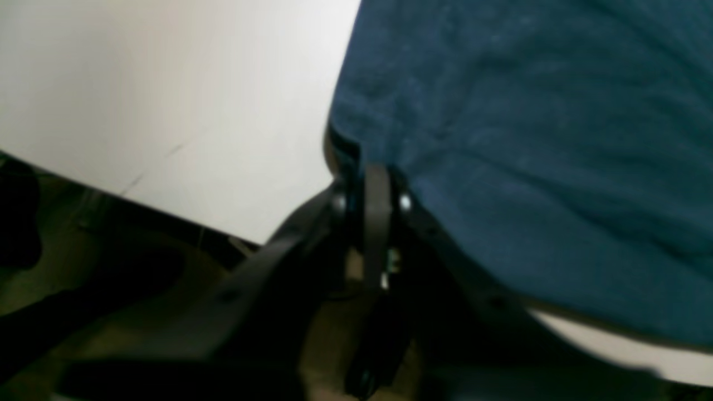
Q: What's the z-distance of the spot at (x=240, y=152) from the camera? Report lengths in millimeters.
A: about 162 mm
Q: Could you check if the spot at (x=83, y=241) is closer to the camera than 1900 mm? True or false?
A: true
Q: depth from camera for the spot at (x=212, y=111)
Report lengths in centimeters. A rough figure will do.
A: about 16 cm
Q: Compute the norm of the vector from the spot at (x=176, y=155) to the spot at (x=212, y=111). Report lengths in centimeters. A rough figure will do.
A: about 3 cm
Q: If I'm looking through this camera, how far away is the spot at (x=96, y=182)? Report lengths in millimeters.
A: about 158 mm
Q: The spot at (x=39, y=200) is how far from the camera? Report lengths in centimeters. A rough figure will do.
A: about 79 cm
